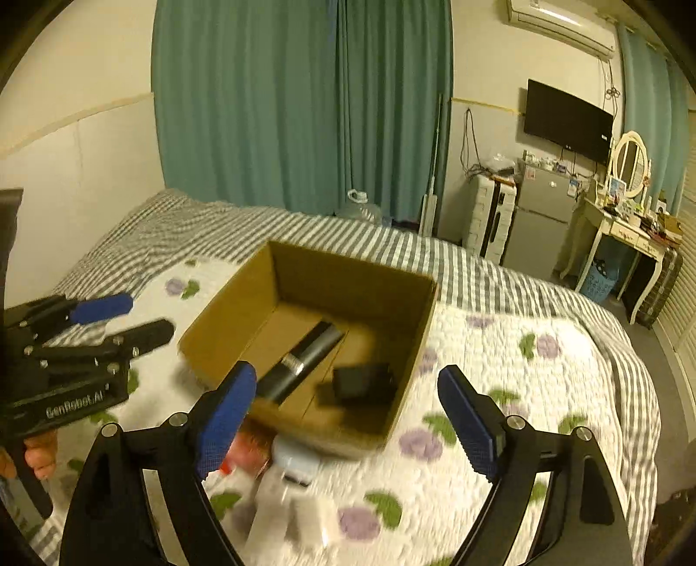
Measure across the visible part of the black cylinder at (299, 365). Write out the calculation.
True size: about 3.7 cm
Opposite edges: (287, 354), (309, 375)
Size in pixels = sqrt((309 - 287)^2 + (375 - 354)^2) = 30 px
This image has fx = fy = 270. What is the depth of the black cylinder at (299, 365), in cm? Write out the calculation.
Depth = focal length * true size / size in pixels = 270 * 3.7 / 30 = 33.3 cm
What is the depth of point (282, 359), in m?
0.318
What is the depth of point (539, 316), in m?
0.376
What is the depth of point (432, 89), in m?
1.537
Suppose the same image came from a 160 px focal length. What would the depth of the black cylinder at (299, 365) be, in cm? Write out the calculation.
Depth = focal length * true size / size in pixels = 160 * 3.7 / 30 = 19.7 cm
